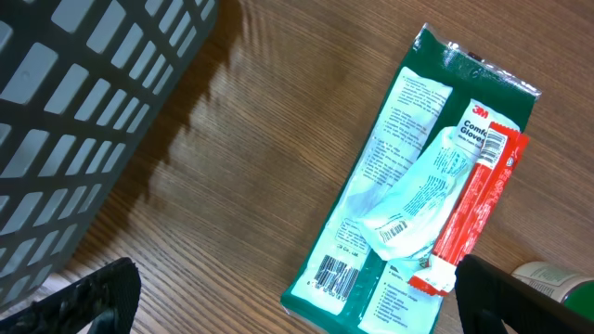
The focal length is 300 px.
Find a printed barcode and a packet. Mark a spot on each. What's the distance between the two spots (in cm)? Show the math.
Printed barcode: pixel (335, 278), depth: about 27.1 cm
Packet: pixel (433, 279), depth: about 24.1 cm
Difference across the image: about 7.6 cm
Depth difference = 27.1 - 24.1 = 3.0 cm
Distance = sqrt(difference across the image^2 + depth difference^2) = sqrt(7.6^2 + 3.0^2) = 8.2 cm
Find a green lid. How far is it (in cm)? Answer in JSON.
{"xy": [578, 302], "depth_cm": 22.9}
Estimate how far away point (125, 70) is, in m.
0.197
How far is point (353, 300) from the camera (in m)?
0.271
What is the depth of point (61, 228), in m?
0.233
